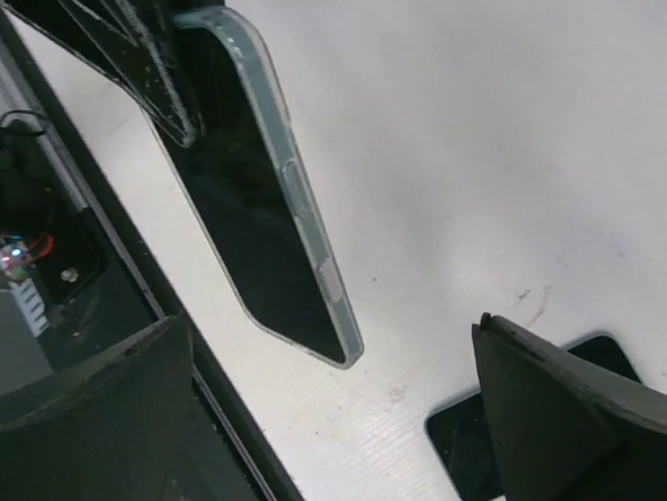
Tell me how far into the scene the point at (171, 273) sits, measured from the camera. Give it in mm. 462 mm
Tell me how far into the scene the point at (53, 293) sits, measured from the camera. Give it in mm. 500 mm
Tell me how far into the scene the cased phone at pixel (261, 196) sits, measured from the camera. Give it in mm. 180 mm
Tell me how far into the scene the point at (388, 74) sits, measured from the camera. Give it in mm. 406 mm
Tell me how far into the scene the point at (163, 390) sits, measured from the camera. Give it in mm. 122 mm
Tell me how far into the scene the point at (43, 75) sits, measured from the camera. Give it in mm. 535 mm
